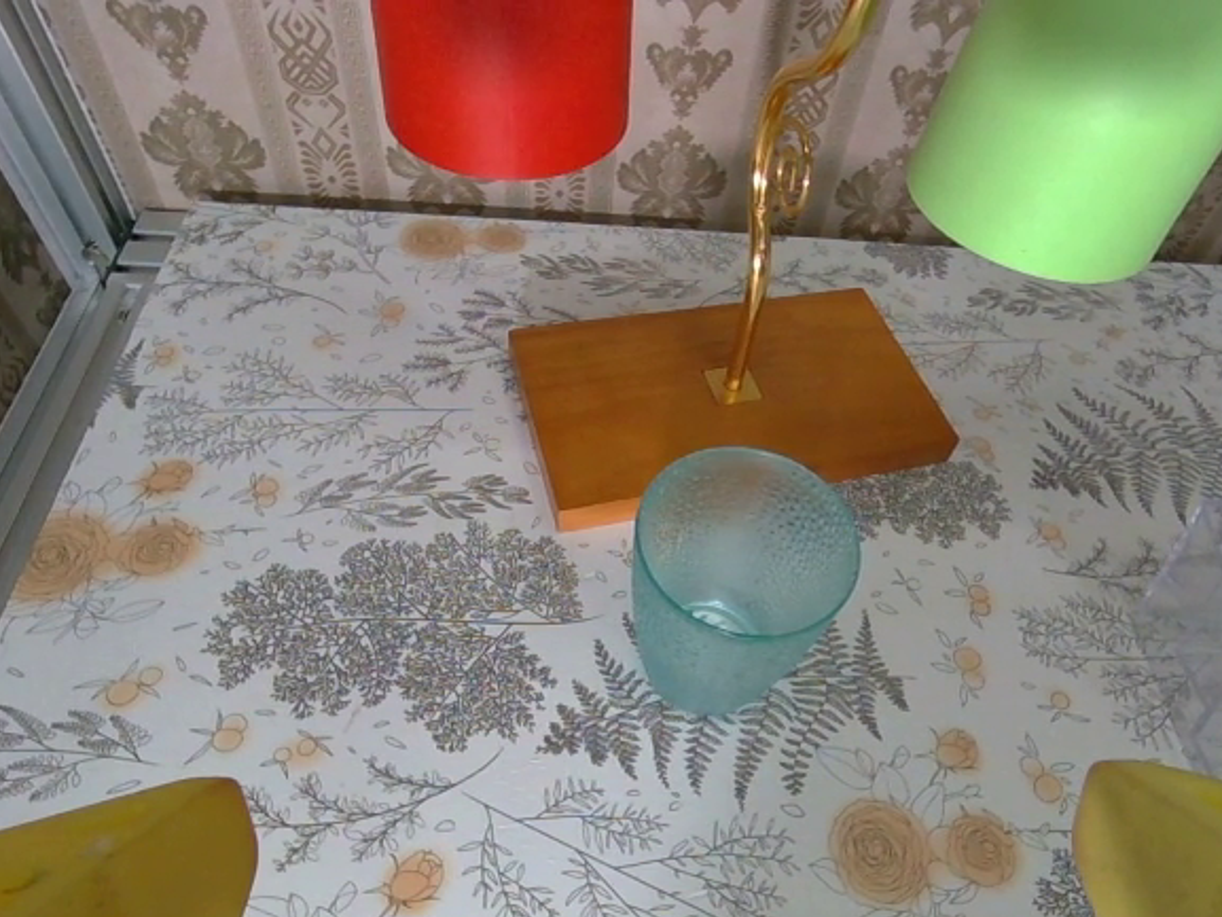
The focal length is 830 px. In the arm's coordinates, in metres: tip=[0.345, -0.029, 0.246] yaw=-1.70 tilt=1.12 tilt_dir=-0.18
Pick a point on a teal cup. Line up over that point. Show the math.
Teal cup: at (738, 572)
Going straight down, the gripper lands: below the image
Offset right in the image ~ 0.056 m
Offset up in the image ~ 0.163 m
Image right, in the arm's axes = (cos(yaw), sin(yaw)) = (cos(-1.70), sin(-1.70)) = (-0.129, -0.992)
Image up, in the arm's axes = (-sin(yaw), cos(yaw)) = (0.992, -0.129)
Move = offset right * image right + offset up * image up = 0.056 * (-0.129, -0.992) + 0.163 * (0.992, -0.129) = (0.154, -0.077) m
Goal = tip + move = (0.345, -0.029) + (0.154, -0.077) = (0.499, -0.106) m
Distance to move = sqrt(0.154**2 + (-0.077)**2) = 0.172 m
Lined up before moving (within 0.02 m)? 0.172 >= 0.02, so no
